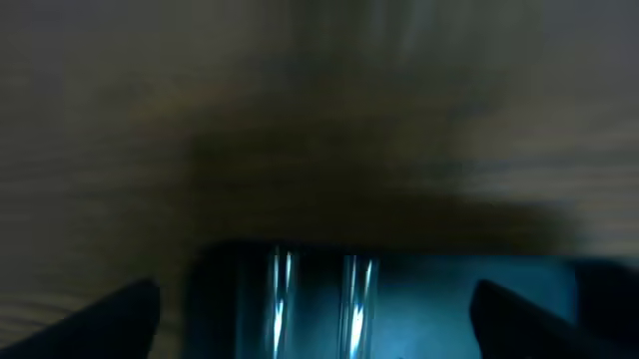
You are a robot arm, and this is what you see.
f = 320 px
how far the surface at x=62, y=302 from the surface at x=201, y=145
approximately 4.9 inches
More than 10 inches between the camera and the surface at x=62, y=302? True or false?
false
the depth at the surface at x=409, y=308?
approximately 6.8 inches
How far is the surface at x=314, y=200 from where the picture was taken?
approximately 7.3 inches
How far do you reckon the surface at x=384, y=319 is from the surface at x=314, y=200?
approximately 3.0 inches
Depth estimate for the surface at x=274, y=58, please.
approximately 7.6 inches
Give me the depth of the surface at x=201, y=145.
approximately 7.6 inches
